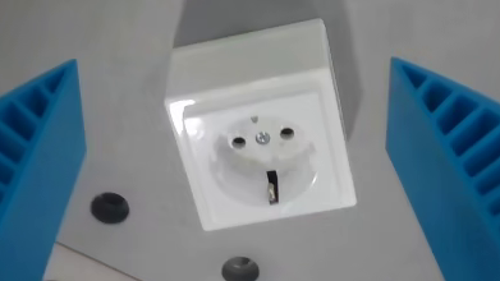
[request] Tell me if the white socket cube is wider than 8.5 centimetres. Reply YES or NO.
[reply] NO
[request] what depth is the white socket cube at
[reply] Roughly 27.5 centimetres.
